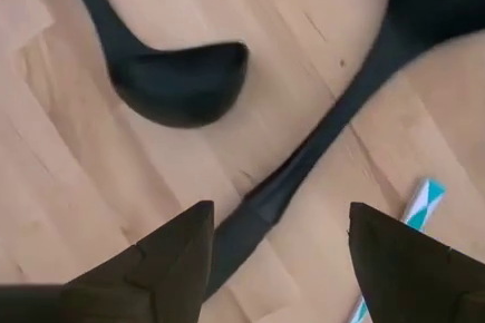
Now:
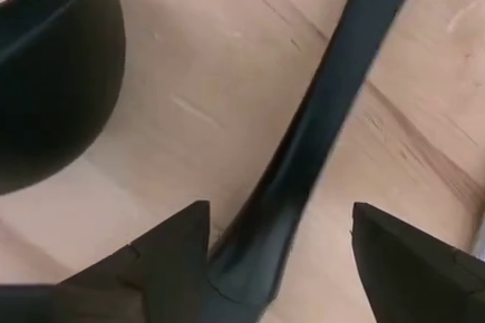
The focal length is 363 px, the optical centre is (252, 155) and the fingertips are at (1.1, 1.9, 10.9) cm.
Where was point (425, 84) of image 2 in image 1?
[382, 136]
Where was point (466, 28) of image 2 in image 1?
[408, 113]
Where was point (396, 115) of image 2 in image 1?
[364, 150]
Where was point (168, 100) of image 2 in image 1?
[252, 113]
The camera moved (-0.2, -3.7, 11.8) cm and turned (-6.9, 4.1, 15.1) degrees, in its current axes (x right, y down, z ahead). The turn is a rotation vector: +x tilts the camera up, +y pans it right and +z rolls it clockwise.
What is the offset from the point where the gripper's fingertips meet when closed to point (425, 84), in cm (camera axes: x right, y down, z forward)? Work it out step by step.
Match in image 1: (382, 136)
Lens distortion: small
Corrected for the turn = (382, 136) rotated by (6.9, -4.1, -15.1) degrees = (341, 63)
Parallax in x = 341 − 425 = -84 px
Pixels from centre = 341 − 252 = 89 px
Depth = (focal length × move right − pixels from centre × move ahead) ÷ parallax = (363 × (-0.2) − 89 × 11.8) ÷ (-84) = (-72.6 − 1050.2) ÷ (-84) = -1122.8 ÷ (-84) = 13.4 cm
Right of the camera = (x − centre x) × depth ÷ focal length = (425 − 252) × 13.4 ÷ 363 = 6.4 cm
Down from the camera = (y − centre y) × depth ÷ focal length = (84 − 155) × 13.4 ÷ 363 = -2.6 cm
From the fingertips = (right, down, depth) − fingertips = (6.4, -2.6, 13.4) − (1.1, 1.9, 10.9) = (5.3, -4.5, 2.5) cm
Between the fingers? no
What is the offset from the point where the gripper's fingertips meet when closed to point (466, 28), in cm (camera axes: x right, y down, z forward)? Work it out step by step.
Match in image 1: (408, 113)
Lens distortion: small
Corrected for the turn = (408, 113) rotated by (6.9, -4.1, -15.1) degrees = (360, 34)
Parallax in x = 360 − 466 = -106 px
Pixels from centre = 360 − 252 = 108 px
Depth = (focal length × move right − pixels from centre × move ahead) ÷ parallax = (363 × (-0.2) − 108 × 11.8) ÷ (-106) = (-72.6 − 1274.4) ÷ (-106) = -1347 ÷ (-106) = 12.7 cm
Right of the camera = (x − centre x) × depth ÷ focal length = (466 − 252) × 12.7 ÷ 363 = 7.5 cm
Down from the camera = (y − centre y) × depth ÷ focal length = (28 − 155) × 12.7 ÷ 363 = -4.4 cm
From the fingertips = (right, down, depth) − fingertips = (7.5, -4.4, 12.7) − (1.1, 1.9, 10.9) = (6.4, -6.3, 1.8) cm
Between the fingers? no
